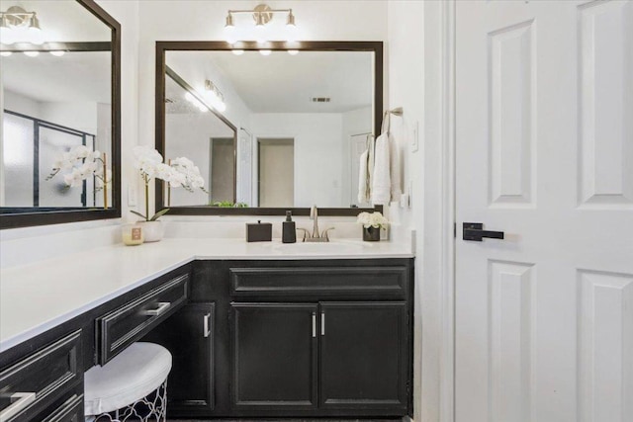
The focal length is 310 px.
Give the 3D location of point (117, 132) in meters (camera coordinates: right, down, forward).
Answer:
(-1.17, -0.46, 1.83)

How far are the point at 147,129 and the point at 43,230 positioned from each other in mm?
977

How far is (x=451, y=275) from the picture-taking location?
1328 mm

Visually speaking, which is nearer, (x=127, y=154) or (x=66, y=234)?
(x=66, y=234)

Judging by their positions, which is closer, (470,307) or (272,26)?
(470,307)

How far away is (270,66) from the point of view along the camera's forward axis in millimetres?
2113

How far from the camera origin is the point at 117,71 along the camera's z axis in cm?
183

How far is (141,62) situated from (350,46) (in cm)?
139

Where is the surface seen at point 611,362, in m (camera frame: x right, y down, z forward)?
(0.97, 0.50, 1.02)

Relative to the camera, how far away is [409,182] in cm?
163

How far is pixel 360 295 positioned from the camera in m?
1.51

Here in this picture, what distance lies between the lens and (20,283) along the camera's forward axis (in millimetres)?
992

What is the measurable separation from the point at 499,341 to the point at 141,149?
81.0 inches

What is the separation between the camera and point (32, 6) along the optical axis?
49.7 inches

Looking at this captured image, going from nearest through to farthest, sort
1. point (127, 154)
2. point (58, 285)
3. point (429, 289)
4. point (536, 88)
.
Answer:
point (58, 285) < point (536, 88) < point (429, 289) < point (127, 154)

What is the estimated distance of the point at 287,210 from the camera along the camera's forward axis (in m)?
2.12

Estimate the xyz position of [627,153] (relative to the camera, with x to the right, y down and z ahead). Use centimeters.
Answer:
(100, -18, 100)

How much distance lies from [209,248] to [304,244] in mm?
557

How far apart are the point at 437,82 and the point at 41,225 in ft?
5.88

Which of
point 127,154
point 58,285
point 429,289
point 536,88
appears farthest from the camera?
point 127,154

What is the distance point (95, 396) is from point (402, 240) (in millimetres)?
1472

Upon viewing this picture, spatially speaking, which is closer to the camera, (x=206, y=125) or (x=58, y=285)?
(x=58, y=285)

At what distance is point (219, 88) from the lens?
2139 millimetres
